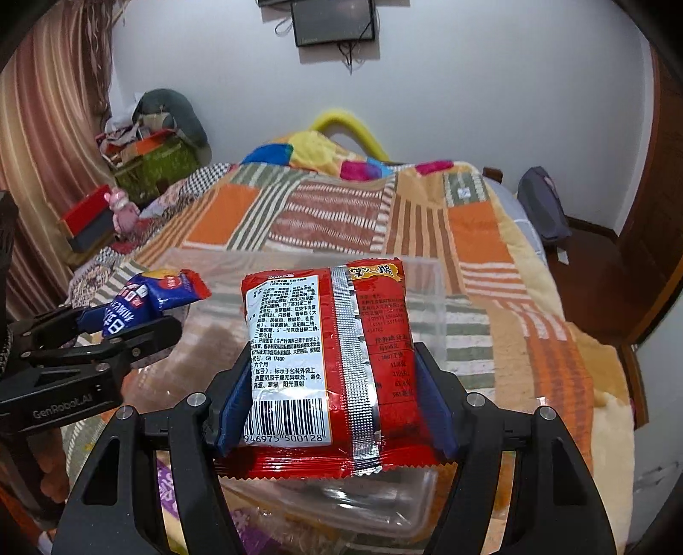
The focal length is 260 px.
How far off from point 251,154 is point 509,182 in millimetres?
1415

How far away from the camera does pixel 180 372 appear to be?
0.21 m

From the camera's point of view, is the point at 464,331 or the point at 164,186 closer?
the point at 464,331

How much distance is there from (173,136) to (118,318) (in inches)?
67.80

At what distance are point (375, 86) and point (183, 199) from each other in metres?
1.06

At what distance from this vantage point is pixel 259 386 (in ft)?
0.28

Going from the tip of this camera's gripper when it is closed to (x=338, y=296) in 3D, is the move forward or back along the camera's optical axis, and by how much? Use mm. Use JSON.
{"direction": "back", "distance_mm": 21}

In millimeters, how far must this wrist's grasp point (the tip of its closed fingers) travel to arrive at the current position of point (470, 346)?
127

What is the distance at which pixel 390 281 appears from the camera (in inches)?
4.42

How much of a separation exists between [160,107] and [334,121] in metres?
1.12

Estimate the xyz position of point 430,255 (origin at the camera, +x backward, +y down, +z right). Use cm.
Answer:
(-40.4, -4.4, 15.5)

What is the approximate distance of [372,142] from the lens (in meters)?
1.29

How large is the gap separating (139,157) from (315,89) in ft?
3.46

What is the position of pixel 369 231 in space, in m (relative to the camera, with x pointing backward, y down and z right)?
(-0.454, -0.090, 0.062)

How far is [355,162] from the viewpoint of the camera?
67.5cm

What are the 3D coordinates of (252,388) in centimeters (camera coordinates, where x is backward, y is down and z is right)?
(-8.4, 3.7, -2.8)

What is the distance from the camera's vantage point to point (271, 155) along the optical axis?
2.119ft

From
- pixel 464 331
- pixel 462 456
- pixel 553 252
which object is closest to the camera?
pixel 462 456

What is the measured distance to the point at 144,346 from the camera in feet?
0.36

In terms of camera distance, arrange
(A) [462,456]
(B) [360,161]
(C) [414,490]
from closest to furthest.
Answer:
(A) [462,456] → (C) [414,490] → (B) [360,161]

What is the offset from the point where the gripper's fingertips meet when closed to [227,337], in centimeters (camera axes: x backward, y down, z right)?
(-10.8, 1.6, -10.4)

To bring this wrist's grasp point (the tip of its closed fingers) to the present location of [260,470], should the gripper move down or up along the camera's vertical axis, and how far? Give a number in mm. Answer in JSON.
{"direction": "down", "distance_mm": 26}

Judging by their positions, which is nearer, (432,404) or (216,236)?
(432,404)

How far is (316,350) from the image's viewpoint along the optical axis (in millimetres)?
93

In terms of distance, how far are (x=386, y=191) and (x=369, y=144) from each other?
3.244 feet

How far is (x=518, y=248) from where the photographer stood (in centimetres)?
37.2

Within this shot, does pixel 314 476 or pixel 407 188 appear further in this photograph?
pixel 407 188
